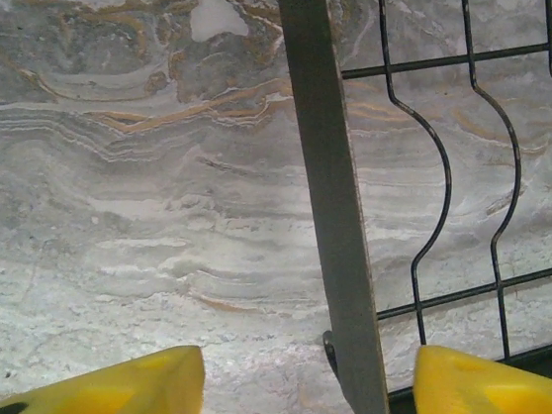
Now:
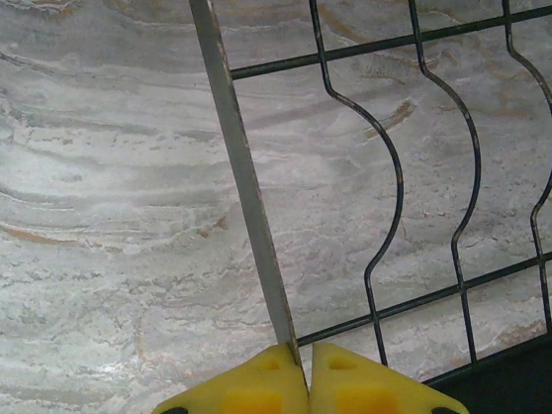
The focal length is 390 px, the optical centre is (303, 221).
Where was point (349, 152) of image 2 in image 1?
[472, 227]
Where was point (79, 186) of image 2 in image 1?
[262, 264]
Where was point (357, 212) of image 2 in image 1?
[478, 277]
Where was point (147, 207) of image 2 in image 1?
[313, 279]
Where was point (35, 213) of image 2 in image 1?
[227, 287]
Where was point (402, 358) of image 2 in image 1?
hidden
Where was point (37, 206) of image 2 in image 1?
[229, 281]
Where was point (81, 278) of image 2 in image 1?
[259, 340]
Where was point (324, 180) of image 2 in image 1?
[452, 252]
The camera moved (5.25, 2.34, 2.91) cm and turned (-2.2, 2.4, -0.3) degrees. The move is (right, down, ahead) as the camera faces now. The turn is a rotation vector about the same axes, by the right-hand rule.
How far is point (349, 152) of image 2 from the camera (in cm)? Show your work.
Match in image 1: (472, 227)
Lens distortion: small
Corrected for the turn = (472, 227) rotated by (2.2, -2.4, 0.3) degrees = (453, 213)
Parallax in x = 453 - 349 = 104 px
Pixels from centre = 453 - 303 = 150 px
Depth = (focal length * move right - pixels from centre * move ahead) / parallax = (390 * 5.25 - 150 * 2.91) / 104 = (2047.5 - 436.5) / 104 = 1611 / 104 = 15.5 cm
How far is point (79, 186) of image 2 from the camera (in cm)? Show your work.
Match in image 1: (262, 264)
Lens distortion: small
Corrected for the turn = (262, 264) rotated by (2.2, -2.4, 0.3) degrees = (245, 249)
Parallax in x = 245 - 79 = 166 px
Pixels from centre = 245 - 303 = -58 px
Depth = (focal length * move right - pixels from centre * move ahead) / parallax = (390 * 5.25 - (-58) * 2.91) / 166 = (2047.5 - (-168.78)) / 166 = 2216.28 / 166 = 13.4 cm
